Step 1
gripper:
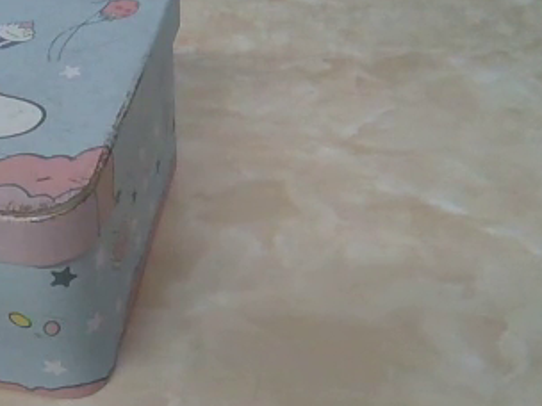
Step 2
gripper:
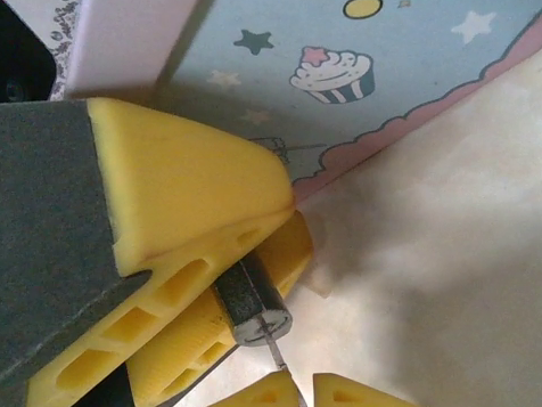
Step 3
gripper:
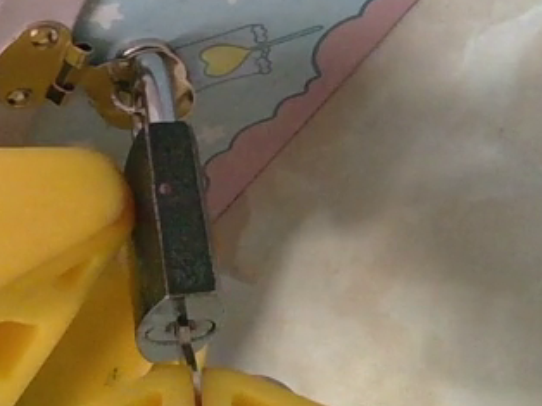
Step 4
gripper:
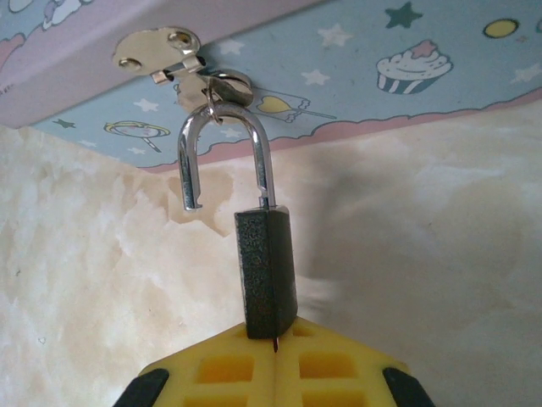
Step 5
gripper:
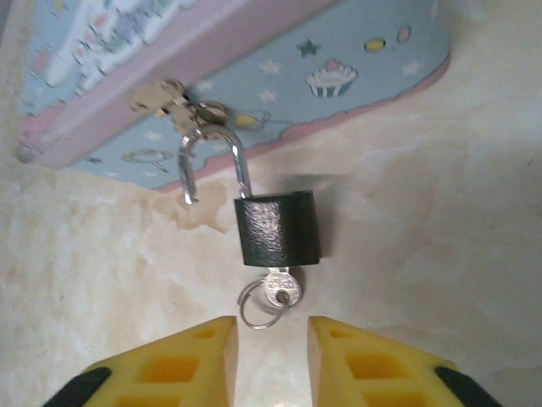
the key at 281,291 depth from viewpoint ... 140 mm
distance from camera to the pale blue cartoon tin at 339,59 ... 104 mm
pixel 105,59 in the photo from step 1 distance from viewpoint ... 194 mm
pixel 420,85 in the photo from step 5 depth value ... 122 mm
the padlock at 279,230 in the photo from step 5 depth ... 127 mm
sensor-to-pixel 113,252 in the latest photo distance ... 222 mm
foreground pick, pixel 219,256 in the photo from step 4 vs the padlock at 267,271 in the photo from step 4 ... the padlock at 267,271 in the photo from step 4
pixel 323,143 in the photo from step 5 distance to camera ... 144 mm
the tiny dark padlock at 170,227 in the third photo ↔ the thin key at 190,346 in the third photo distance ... 19 mm
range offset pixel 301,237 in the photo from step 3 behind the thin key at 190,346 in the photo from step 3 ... 51 mm
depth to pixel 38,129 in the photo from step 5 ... 139 mm
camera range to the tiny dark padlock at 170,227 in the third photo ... 96 mm
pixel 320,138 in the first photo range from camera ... 301 mm
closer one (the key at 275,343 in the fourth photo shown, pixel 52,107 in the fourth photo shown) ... the key at 275,343 in the fourth photo shown
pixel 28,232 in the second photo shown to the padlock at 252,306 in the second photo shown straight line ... 41 mm
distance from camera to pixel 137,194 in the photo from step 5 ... 218 mm
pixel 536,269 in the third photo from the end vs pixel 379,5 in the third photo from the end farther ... pixel 379,5 in the third photo from the end
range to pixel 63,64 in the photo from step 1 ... 191 mm
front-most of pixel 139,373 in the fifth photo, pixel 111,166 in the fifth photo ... pixel 139,373 in the fifth photo
